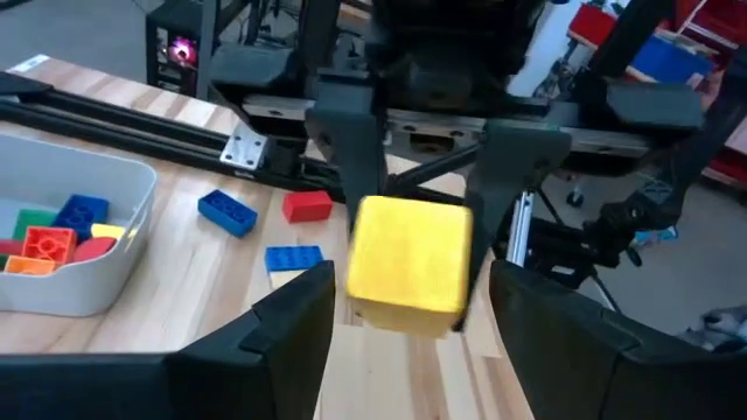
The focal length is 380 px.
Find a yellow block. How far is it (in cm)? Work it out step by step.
Location: (409, 267)
Edge pixels: (350, 259), (467, 273)
Span in pixels = √((467 − 350)² + (273 − 259)²) = 118 px
True span ≈ 3.1 cm
Depth = focal length × true span ÷ span in pixels = 380 × 3.1 ÷ 118 = 10.0 cm
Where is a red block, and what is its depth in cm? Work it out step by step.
Location: (307, 205)
Edge pixels: (282, 208), (331, 204)
Span in pixels = √((331 − 282)² + (208 − 204)²) = 49 px
True span ≈ 6.6 cm
Depth = focal length × true span ÷ span in pixels = 380 × 6.6 ÷ 49 = 51.2 cm
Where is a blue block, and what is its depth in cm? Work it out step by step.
Location: (218, 208)
Edge pixels: (204, 197), (251, 227)
Span in pixels = √((251 − 204)² + (227 − 197)²) = 56 px
True span ≈ 7.2 cm
Depth = focal length × true span ÷ span in pixels = 380 × 7.2 ÷ 56 = 48.9 cm
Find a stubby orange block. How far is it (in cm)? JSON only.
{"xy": [42, 264], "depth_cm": 32.0}
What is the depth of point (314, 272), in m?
0.097
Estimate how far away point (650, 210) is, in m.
0.608
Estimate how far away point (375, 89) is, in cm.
14.7
